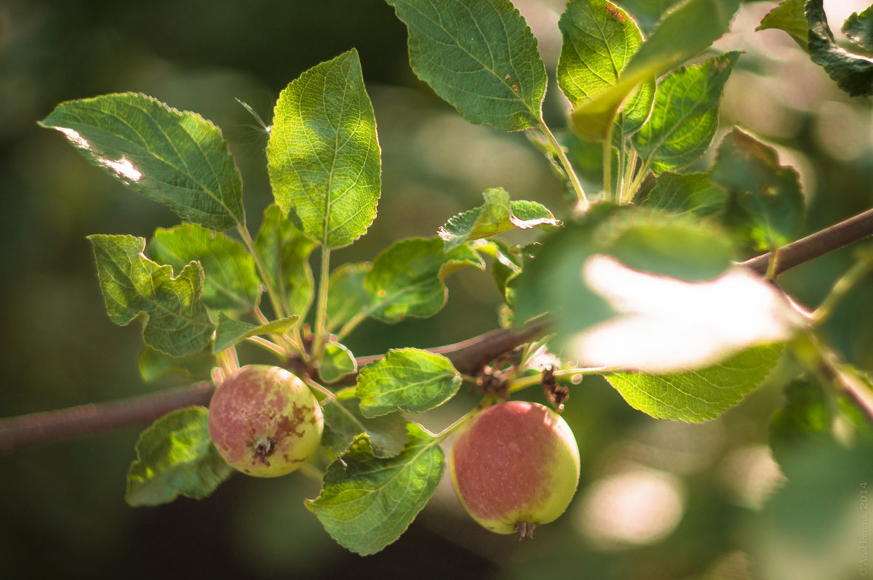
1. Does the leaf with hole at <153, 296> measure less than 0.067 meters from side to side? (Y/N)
Y
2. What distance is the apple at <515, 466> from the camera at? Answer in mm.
358 millimeters
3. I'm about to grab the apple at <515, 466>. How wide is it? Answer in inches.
1.7 inches
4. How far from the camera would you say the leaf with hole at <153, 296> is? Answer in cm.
36.3 centimeters
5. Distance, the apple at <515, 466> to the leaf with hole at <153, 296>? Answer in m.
0.135 meters
